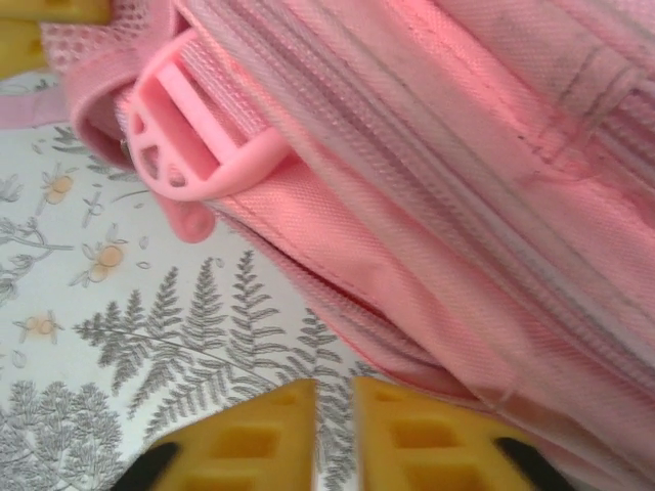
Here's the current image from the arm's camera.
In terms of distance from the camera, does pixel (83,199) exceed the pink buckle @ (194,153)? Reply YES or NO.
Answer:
YES.
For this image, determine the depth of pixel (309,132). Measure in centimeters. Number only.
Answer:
7.7
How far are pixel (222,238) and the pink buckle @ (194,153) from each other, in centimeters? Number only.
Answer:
11.9
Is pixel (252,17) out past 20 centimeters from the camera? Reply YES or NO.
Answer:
NO.
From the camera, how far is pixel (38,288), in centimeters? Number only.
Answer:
19.8
